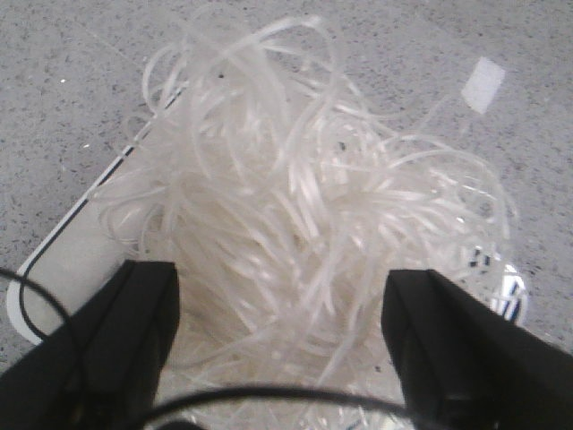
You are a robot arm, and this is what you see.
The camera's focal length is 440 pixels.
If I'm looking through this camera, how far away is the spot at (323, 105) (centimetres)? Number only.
16.7

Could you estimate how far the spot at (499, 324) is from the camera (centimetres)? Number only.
8.0

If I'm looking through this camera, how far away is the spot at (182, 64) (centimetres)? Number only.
25.1

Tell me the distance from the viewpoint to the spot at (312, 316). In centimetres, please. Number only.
14.6

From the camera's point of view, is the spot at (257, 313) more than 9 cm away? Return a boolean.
true

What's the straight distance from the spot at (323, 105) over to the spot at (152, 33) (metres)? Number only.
0.141

